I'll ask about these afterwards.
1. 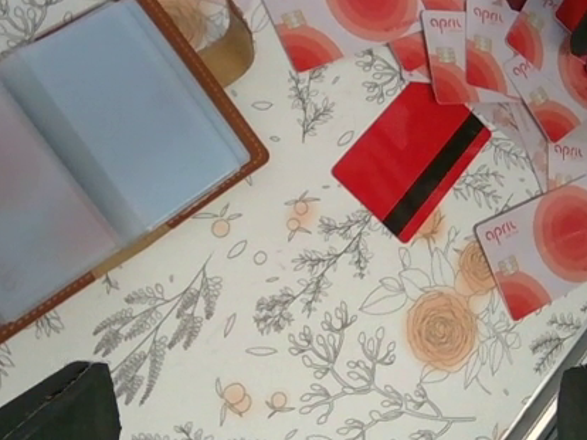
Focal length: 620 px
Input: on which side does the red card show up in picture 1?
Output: Right.
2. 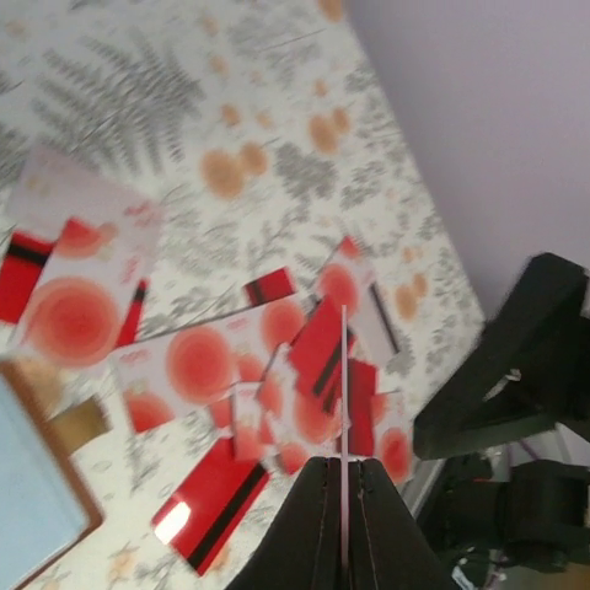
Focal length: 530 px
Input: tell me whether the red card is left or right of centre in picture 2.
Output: Left.
